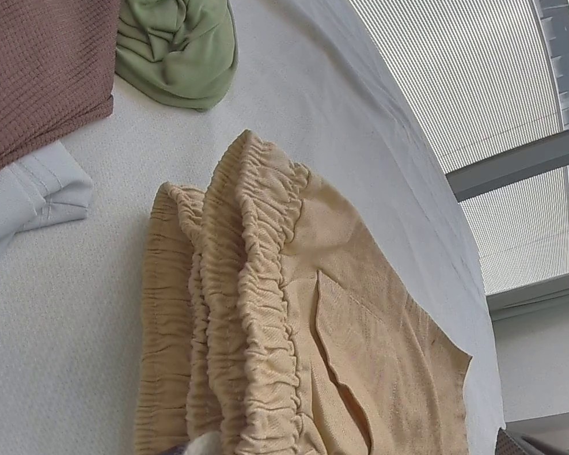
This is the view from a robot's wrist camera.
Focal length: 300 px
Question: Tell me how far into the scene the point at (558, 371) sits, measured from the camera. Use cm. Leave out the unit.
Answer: 118

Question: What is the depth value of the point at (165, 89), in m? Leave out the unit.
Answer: 0.16

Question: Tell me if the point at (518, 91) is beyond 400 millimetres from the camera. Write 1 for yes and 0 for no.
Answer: 1

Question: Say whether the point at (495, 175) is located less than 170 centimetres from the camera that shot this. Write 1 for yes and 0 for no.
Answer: 1

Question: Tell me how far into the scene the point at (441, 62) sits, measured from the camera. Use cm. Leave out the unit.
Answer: 102

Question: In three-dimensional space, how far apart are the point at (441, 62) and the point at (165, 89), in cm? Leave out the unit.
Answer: 122

